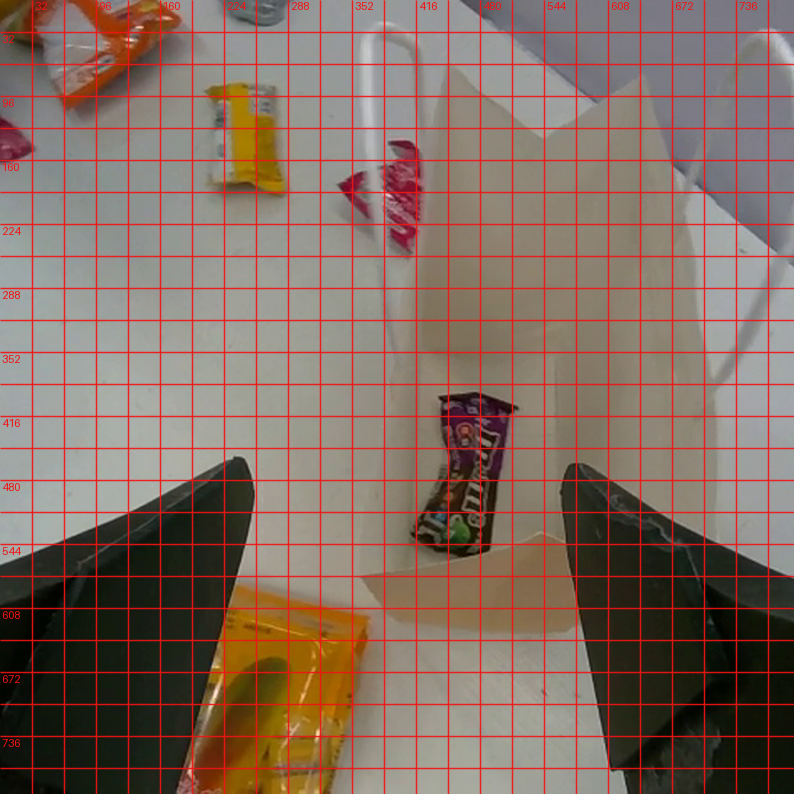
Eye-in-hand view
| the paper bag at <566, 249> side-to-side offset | Right: 2.9 inches |
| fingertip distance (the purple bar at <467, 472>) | 12.4 inches |
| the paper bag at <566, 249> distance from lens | 13.4 inches |
